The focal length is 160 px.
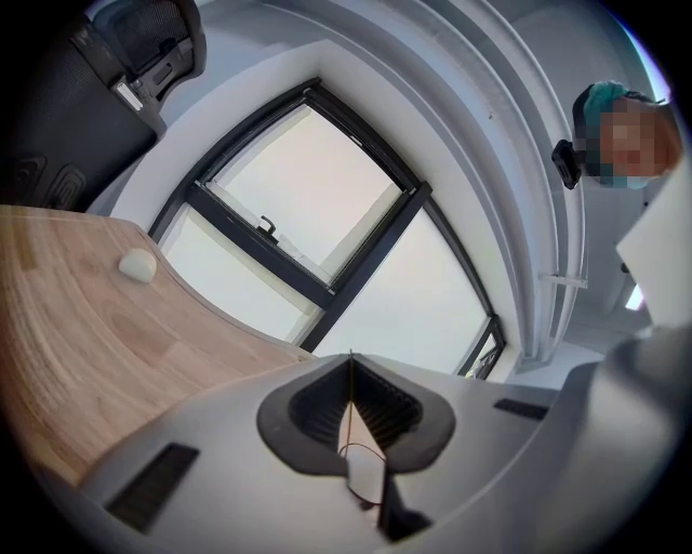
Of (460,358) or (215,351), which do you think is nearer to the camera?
(215,351)

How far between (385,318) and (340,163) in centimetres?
89.9

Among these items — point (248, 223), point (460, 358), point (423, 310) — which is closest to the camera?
point (248, 223)

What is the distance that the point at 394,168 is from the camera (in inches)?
29.98

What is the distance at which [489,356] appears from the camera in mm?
1672

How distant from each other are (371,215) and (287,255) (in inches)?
18.76

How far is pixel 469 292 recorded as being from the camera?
4.024ft

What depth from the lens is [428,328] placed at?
1.103m

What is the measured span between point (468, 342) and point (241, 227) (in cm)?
203.6

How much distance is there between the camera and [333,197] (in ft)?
2.463

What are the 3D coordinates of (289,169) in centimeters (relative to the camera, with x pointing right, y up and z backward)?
(-26.6, 50.0, -66.0)

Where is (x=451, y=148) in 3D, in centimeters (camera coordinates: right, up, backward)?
(49.5, 60.1, -57.2)

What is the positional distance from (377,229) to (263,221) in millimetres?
541

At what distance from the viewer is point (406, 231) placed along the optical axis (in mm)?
921

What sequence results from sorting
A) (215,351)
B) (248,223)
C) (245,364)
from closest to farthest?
(215,351)
(245,364)
(248,223)

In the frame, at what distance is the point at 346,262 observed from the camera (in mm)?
800

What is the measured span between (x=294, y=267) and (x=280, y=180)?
414 millimetres

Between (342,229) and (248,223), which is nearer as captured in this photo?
(248,223)

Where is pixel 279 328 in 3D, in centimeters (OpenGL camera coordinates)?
(-32.6, -25.5, -74.4)

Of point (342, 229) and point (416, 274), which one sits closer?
point (342, 229)

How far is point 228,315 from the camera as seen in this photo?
0.331 m

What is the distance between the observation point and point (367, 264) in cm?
76.1

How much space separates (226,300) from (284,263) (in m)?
0.326
